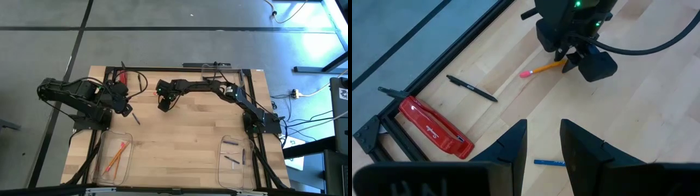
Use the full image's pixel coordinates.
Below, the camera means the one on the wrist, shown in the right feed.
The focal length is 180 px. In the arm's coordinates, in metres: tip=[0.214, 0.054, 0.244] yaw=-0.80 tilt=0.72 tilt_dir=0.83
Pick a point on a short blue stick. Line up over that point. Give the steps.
Short blue stick: pixel (550, 162)
Spot straight below the gripper: (541, 155)
Offset right in the picture ≈ 0.017 m
Offset up in the picture ≈ -0.012 m
Picture right, in the arm's axes = (cos(yaw), sin(yaw)) = (cos(-0.80), sin(-0.80)) = (0.697, -0.717)
Picture up, in the arm's axes = (-sin(yaw), cos(yaw)) = (0.717, 0.697)
Move = offset right * picture right + offset up * picture up = 0.017 * (0.697, -0.717) + (-0.012) * (0.717, 0.697) = (0.003, -0.021) m
Goal = tip + move = (0.214, 0.054) + (0.003, -0.021) = (0.217, 0.033) m
Distance to move = sqrt(0.003^2 + (-0.021)^2) = 0.021 m
Lined up before moving (within 0.02 m)? 0.021 >= 0.02, so no
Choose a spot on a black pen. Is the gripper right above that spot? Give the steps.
Black pen: pixel (472, 86)
Spot straight below the gripper: (541, 155)
Offset right in the picture ≈ -0.155 m
Offset up in the picture ≈ 0.156 m
Picture right, in the arm's axes = (cos(yaw), sin(yaw)) = (cos(-0.80), sin(-0.80)) = (0.697, -0.717)
Picture up, in the arm's axes = (-sin(yaw), cos(yaw)) = (0.717, 0.697)
Move = offset right * picture right + offset up * picture up = -0.155 * (0.697, -0.717) + 0.156 * (0.717, 0.697) = (0.004, 0.220) m
Goal = tip + move = (0.214, 0.054) + (0.004, 0.220) = (0.218, 0.274) m
Distance to move = sqrt(0.004^2 + 0.220^2) = 0.220 m
Lined up (within 0.02 m)? 0.220 >= 0.02, so no
